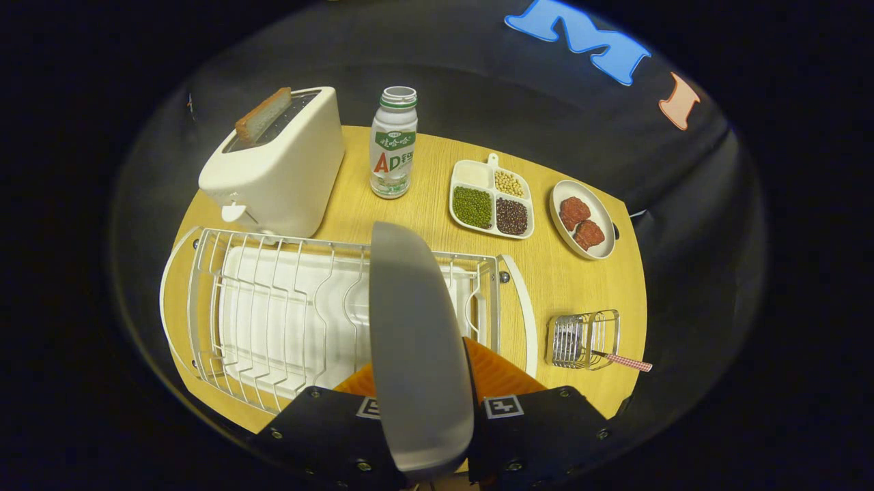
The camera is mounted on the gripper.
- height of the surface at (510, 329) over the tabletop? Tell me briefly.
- Measured up from the tabletop, the surface at (510, 329) is at 0.0cm.
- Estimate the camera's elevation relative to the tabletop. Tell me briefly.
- The lens's height over the tabletop is 30.1cm.
